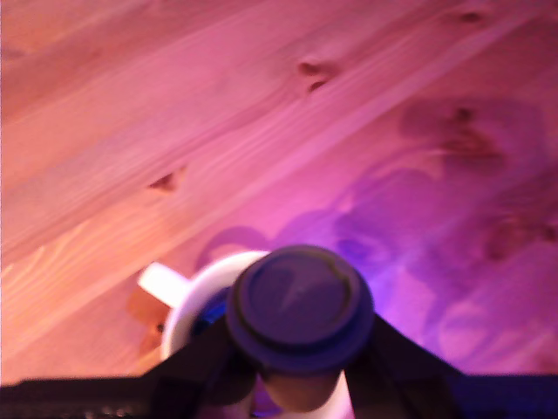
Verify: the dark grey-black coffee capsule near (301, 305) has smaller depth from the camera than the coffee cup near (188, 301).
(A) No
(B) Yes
(B) Yes
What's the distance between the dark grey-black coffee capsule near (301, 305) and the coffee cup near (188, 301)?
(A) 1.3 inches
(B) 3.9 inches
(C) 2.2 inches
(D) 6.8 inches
(B) 3.9 inches
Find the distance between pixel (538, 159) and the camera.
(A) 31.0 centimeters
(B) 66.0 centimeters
(A) 31.0 centimeters
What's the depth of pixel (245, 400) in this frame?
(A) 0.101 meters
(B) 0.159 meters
(A) 0.101 meters
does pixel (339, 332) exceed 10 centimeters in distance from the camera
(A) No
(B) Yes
(A) No
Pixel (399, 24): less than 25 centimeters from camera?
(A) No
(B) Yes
(A) No
